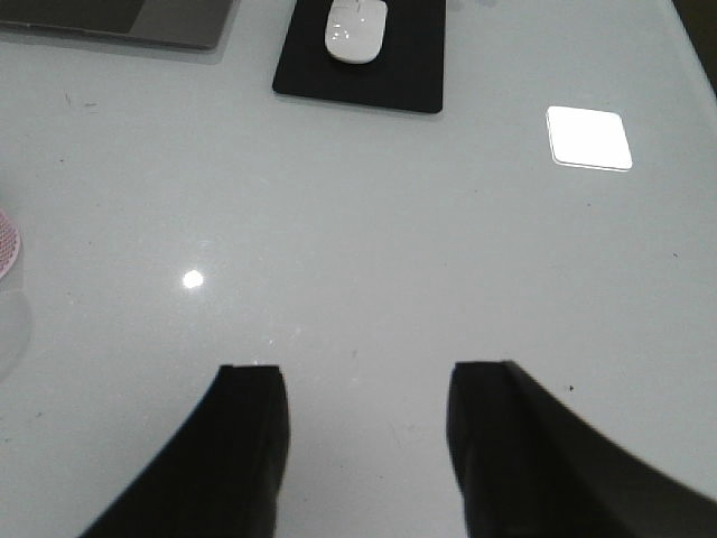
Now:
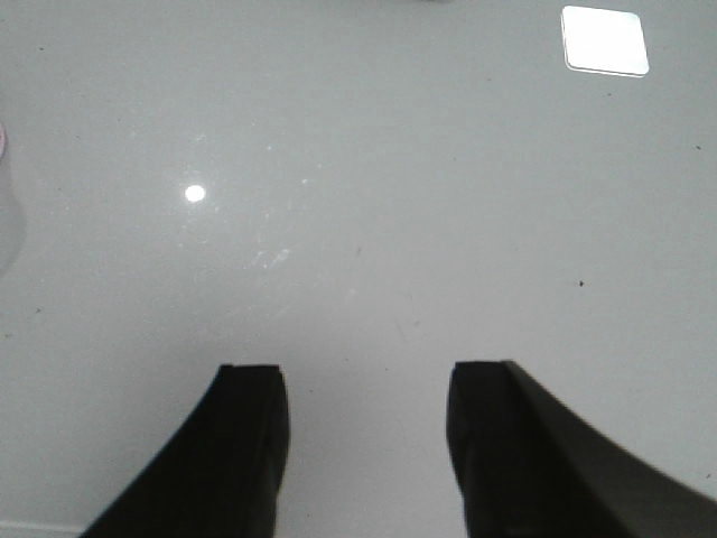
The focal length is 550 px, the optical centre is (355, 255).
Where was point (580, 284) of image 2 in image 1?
[580, 376]
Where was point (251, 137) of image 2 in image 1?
[254, 236]
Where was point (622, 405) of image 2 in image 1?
hidden
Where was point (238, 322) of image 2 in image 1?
hidden
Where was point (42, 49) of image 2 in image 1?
[59, 159]
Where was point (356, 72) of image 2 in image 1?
[354, 173]
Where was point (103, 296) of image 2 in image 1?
[106, 399]
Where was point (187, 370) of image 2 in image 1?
hidden
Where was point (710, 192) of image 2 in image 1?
[702, 281]
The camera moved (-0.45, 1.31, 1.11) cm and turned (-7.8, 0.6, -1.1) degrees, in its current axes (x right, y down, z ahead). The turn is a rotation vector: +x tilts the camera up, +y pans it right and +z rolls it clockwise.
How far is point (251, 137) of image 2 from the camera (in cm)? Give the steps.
Match in image 1: (254, 236)
Lens distortion: small
With the camera's turn undone = (254, 236) rotated by (7.8, -0.6, 1.1) degrees = (248, 158)
Disparity in y = 158 − 137 = 21 px
Pixels from centre = 158 − 255 = -97 px
Depth = (focal length × move down − pixels from centre × move ahead) ÷ disparity = (550 × 1.31 − (-97) × 1.11) ÷ 21 = (720.5 − (-107.67)) ÷ 21 = 828.17 ÷ 21 = 39.4 cm
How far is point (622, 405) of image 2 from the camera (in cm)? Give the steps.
Match in image 1: hidden, so can't triangulate
Estimated depth ≈ 33.7 cm
